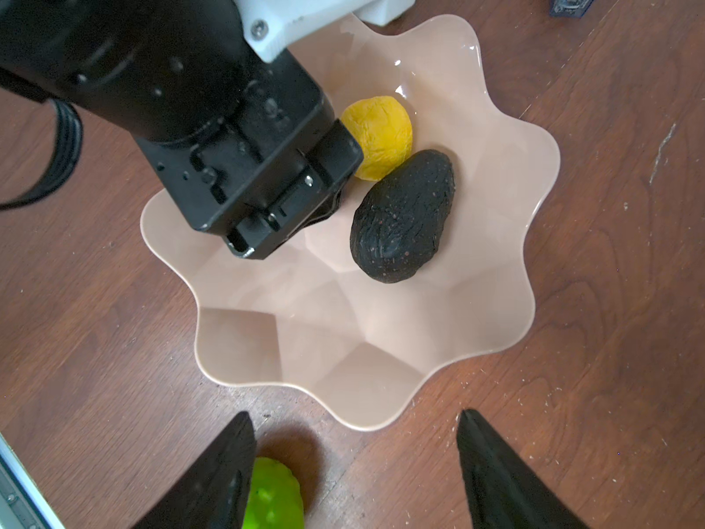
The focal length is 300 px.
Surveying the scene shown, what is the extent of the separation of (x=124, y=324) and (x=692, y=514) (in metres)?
0.44

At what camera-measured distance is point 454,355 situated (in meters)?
0.17

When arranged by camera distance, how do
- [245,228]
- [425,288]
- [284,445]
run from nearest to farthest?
[245,228] → [425,288] → [284,445]

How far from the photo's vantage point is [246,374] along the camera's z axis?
0.18 meters

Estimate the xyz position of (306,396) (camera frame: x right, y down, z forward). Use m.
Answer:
(-0.036, 0.096, 0.236)

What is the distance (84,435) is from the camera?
25.4cm

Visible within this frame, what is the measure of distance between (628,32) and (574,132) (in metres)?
0.10

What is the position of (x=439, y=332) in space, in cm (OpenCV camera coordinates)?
(5.6, 4.0, 19.1)

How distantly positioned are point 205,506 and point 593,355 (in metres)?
0.26

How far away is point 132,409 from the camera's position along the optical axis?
0.25m

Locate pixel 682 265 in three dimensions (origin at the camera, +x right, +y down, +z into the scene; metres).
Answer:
(0.248, 0.000, 0.220)

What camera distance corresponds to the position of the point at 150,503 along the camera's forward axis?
0.24 m

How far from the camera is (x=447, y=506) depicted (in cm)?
21.8

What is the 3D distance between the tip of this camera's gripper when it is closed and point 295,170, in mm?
94

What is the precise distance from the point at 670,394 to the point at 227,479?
11.57 inches

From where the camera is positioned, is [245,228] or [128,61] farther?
[245,228]

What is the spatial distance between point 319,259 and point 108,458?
9.05 inches

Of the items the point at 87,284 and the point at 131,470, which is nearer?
the point at 131,470

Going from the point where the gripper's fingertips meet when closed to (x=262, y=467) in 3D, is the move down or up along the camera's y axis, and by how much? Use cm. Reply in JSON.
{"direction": "down", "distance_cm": 7.9}

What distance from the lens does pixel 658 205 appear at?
227 millimetres

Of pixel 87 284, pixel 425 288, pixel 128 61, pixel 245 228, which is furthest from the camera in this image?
pixel 87 284

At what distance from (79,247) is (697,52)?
1.815 ft

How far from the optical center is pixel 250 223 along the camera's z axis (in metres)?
0.13

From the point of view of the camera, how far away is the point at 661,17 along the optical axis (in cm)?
24.3

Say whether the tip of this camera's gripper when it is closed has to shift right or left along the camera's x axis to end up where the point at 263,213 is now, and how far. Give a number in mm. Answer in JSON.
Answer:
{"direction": "left", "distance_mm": 39}

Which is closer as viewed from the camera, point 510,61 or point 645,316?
point 645,316

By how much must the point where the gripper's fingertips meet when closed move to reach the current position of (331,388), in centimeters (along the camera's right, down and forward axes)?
(-1.3, 2.1, 8.5)
